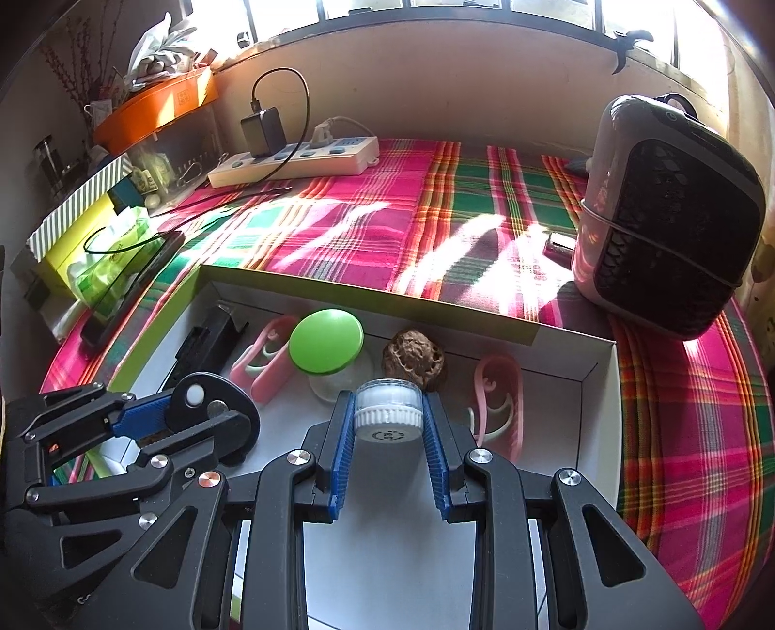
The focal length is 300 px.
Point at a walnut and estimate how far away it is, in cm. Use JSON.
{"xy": [412, 357], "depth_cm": 11.7}
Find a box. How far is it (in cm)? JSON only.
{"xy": [388, 543], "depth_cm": 9.6}
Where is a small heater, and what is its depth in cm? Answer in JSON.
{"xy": [630, 263], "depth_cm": 11.4}
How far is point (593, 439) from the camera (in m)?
0.10
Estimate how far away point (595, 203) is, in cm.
11.7
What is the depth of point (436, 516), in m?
0.10
